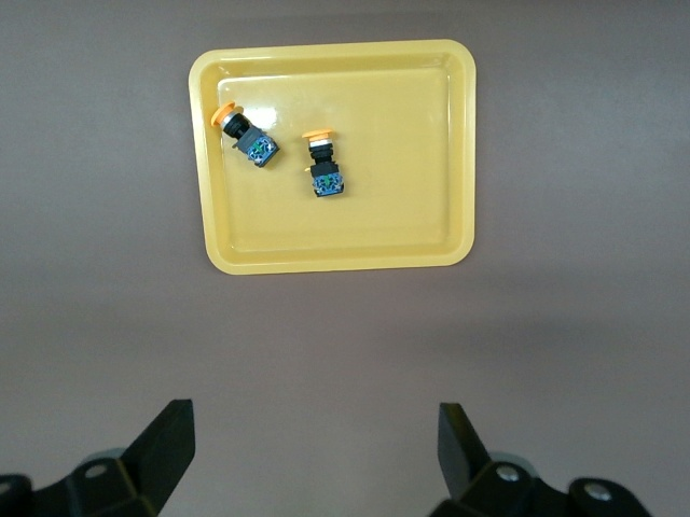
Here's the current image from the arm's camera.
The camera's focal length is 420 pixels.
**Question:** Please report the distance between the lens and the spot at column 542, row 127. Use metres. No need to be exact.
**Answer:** Depth: 0.52m.

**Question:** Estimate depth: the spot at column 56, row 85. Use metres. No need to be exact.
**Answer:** It's about 0.51m away.

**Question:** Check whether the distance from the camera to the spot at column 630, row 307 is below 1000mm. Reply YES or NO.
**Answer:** YES

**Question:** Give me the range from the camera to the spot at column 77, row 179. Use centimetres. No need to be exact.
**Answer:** Roughly 53cm.

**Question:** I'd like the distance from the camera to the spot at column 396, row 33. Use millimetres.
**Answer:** That's 497mm.

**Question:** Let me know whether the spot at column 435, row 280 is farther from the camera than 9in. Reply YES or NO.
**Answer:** YES

